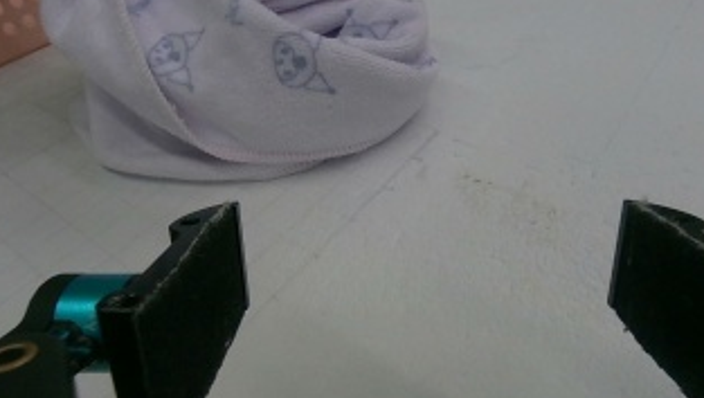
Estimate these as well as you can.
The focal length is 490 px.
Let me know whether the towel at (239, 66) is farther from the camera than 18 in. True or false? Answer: false
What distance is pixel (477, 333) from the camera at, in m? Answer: 0.160 m
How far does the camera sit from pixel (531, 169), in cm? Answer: 21.4 cm
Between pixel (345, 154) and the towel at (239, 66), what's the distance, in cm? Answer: 6.3 cm
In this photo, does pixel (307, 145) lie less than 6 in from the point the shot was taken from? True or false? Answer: false
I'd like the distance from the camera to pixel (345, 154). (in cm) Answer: 23.8 cm
